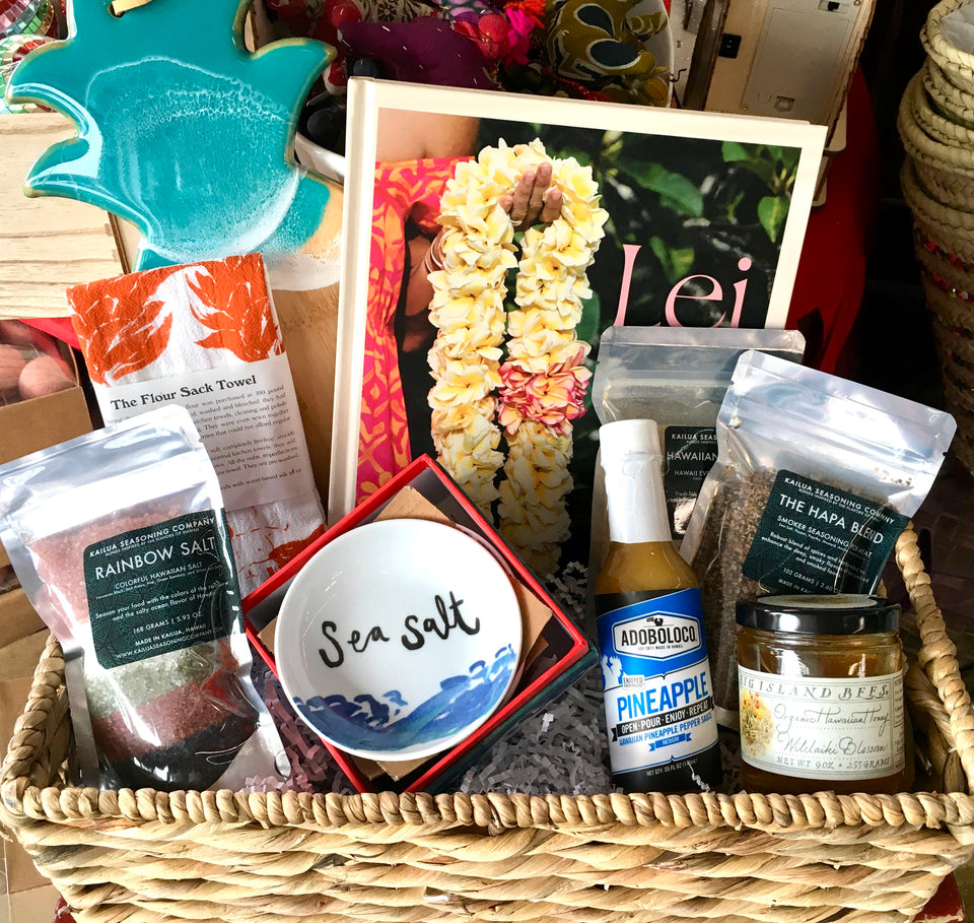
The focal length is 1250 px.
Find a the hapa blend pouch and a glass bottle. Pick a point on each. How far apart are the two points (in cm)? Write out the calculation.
The hapa blend pouch: at (805, 493), depth ≈ 56.4 cm
Glass bottle: at (651, 630), depth ≈ 51.5 cm
Offset in the image plane ≈ 9.4 cm
Depth offset = 56.4 - 51.5 = 4.9 cm
Distance = sqrt(offset in the image plane^2 + depth offset^2) = sqrt(9.4^2 + 4.9^2) = 10.6 cm
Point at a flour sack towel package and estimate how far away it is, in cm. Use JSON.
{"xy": [216, 385], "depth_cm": 58.8}
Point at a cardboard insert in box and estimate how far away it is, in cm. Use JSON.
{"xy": [539, 627], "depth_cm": 51.3}
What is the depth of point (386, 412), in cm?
60.5
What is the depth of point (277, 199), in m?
0.60
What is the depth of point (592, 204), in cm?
58.5
